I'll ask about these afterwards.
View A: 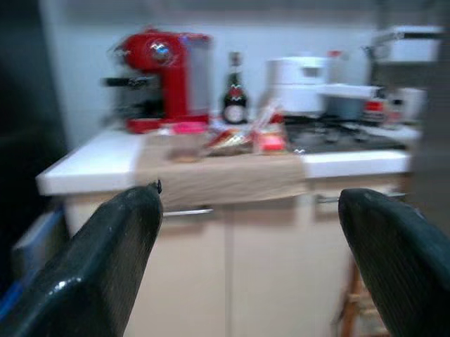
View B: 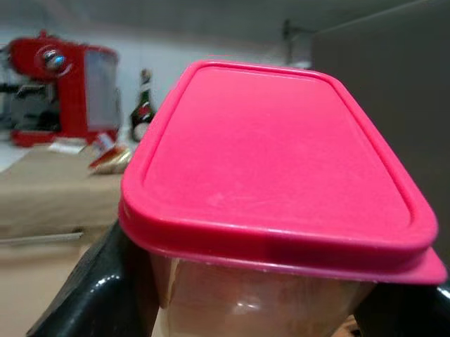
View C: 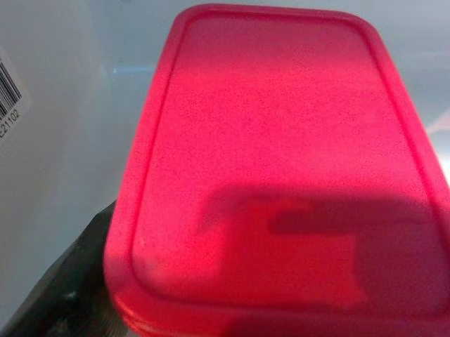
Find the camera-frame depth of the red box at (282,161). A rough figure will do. approximately 7 cm
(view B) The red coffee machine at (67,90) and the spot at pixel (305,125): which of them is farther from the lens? the red coffee machine at (67,90)
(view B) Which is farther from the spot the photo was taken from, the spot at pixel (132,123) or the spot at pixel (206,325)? the spot at pixel (132,123)
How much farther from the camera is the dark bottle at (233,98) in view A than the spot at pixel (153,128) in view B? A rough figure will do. 89 cm
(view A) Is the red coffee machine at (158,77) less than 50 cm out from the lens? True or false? false
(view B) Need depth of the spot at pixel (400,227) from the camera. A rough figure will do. approximately 5 cm
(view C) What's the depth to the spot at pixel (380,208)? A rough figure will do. approximately 6 cm
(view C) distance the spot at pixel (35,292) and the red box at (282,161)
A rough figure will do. approximately 6 cm
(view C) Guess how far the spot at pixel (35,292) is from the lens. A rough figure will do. approximately 6 cm
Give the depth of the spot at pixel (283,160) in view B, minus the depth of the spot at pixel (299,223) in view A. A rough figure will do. -58 cm
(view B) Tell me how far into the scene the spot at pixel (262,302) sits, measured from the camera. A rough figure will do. approximately 7 cm
